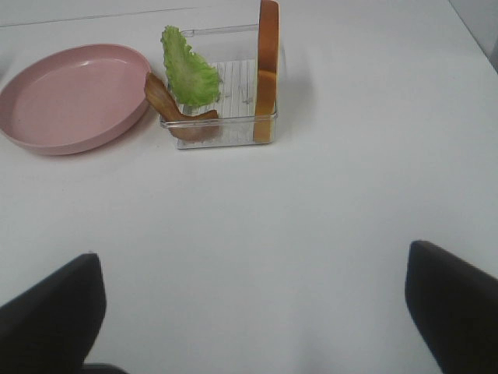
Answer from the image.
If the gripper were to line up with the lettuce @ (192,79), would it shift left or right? left
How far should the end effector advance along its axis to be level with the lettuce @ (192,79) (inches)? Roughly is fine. around 17 inches
